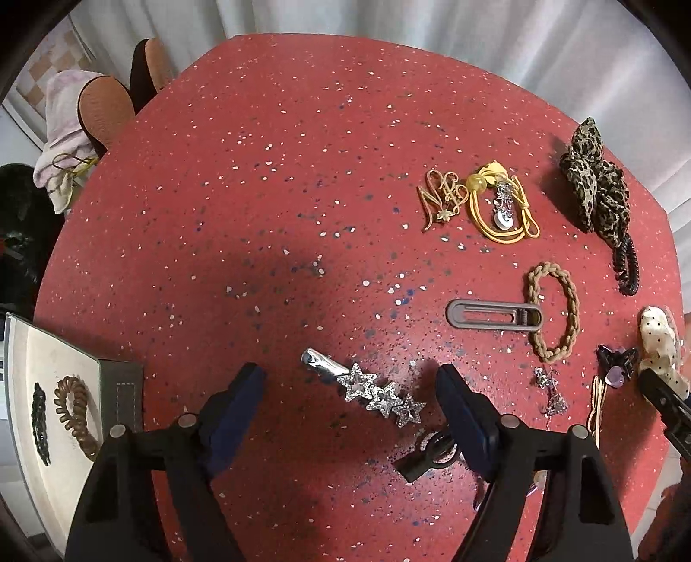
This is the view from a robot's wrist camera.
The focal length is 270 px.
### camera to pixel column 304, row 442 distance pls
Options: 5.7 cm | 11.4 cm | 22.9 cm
11.4 cm

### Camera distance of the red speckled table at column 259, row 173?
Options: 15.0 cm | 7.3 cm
15.0 cm

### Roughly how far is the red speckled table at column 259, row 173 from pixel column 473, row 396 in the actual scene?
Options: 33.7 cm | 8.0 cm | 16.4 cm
16.4 cm

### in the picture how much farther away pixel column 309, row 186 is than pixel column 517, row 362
2.3 cm

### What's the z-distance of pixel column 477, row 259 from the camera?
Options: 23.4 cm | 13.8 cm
13.8 cm

